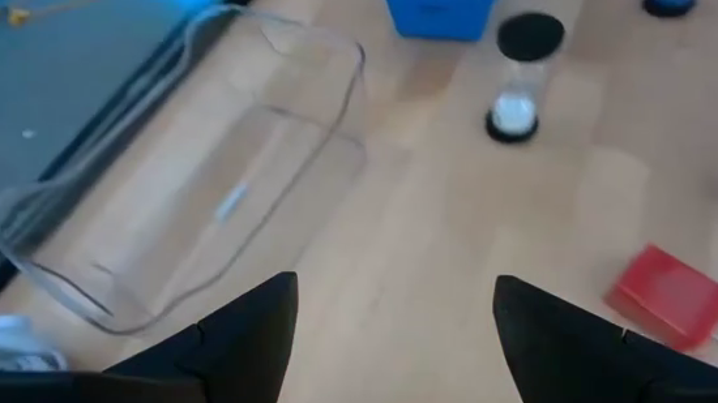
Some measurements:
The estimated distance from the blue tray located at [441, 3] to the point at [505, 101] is 0.131 m.
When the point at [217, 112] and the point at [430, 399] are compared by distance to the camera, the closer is the point at [430, 399].
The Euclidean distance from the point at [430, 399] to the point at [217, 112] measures 0.350 m.
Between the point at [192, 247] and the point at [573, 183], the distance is 0.328 m.
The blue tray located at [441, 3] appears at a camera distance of 0.422 m.
